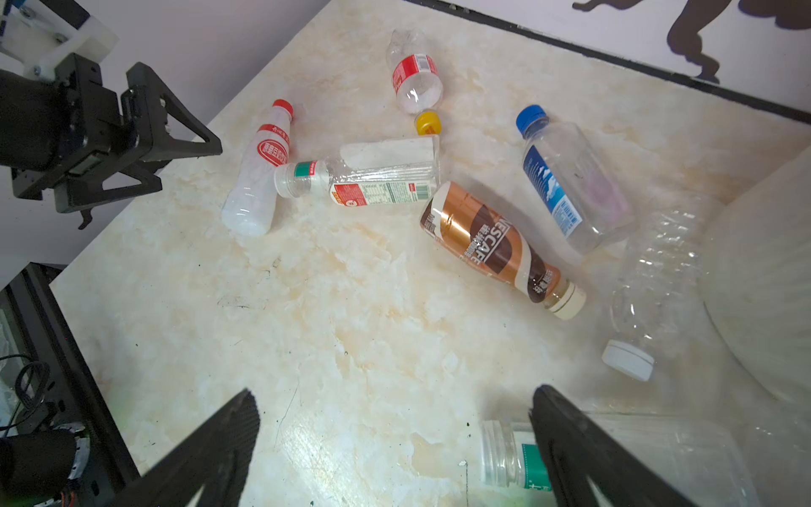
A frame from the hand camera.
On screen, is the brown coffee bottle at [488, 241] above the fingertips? yes
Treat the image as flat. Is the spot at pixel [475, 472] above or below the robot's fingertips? below
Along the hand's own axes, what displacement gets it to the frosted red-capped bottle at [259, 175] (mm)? left by 172 mm, up by 1 mm, forward by 290 mm
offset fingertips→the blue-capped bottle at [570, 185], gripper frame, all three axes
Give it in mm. right by 166 mm, up by 13 mm, forward by 205 mm
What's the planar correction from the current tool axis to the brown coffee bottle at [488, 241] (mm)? right by 84 mm, down by 28 mm
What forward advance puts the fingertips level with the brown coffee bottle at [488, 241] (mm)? 174 mm
